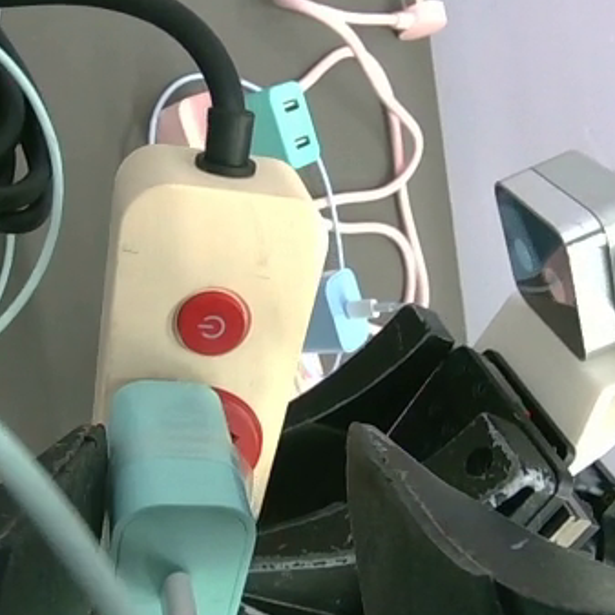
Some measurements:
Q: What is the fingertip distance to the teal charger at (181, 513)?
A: 2.7 centimeters.
